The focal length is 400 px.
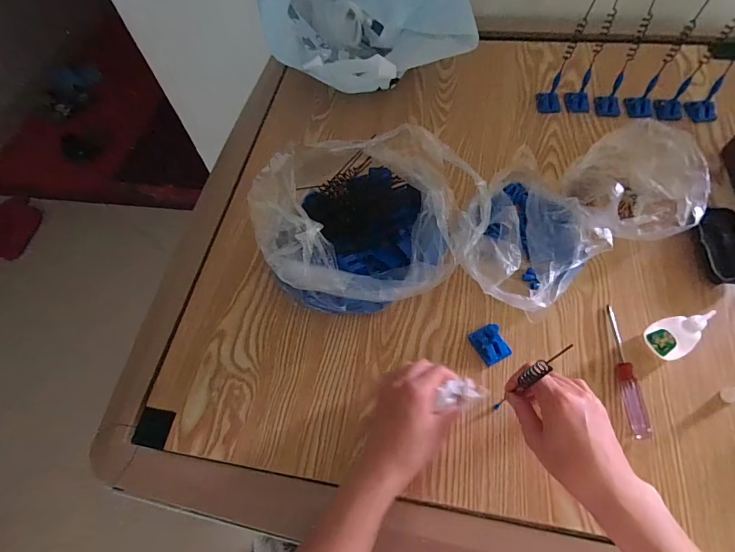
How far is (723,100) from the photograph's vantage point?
666 mm

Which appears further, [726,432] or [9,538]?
[9,538]

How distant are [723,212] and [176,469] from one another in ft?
2.461

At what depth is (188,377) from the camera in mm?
492

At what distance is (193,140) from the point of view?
55.37 inches

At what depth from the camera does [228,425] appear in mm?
459

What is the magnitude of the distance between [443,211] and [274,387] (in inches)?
11.43

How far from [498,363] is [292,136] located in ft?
1.629

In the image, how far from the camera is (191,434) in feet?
1.501

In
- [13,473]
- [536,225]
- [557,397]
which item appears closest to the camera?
[557,397]

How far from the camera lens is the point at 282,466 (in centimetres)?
43.4

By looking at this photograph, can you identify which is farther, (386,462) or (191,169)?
(191,169)

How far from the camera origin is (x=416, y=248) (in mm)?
499

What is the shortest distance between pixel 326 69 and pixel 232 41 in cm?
91.0

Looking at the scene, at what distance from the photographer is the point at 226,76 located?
55.04 inches

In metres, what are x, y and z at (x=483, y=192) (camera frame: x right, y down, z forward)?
(0.137, -0.098, 0.475)

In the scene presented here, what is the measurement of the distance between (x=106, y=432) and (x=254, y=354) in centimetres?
19.4

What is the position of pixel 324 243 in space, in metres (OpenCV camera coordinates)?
(-0.044, -0.033, 0.403)

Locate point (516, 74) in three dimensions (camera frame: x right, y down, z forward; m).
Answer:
(0.269, -0.364, 0.730)

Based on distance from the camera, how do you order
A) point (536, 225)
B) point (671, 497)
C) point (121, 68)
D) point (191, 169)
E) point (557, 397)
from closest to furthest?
point (557, 397) < point (671, 497) < point (536, 225) < point (121, 68) < point (191, 169)

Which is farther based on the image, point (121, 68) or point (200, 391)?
point (121, 68)

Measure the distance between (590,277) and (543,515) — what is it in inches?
11.46

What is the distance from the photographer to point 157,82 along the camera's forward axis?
1281 millimetres
